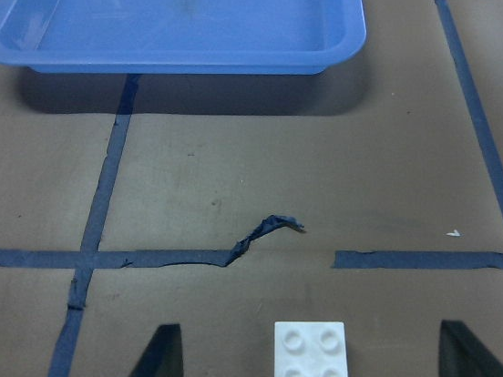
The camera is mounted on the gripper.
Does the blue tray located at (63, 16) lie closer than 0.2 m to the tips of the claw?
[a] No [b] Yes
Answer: a
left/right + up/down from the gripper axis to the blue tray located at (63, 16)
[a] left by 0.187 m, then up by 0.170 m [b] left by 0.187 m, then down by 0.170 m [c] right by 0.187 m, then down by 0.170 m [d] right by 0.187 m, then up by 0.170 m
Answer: a
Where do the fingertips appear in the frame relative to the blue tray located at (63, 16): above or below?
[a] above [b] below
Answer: b
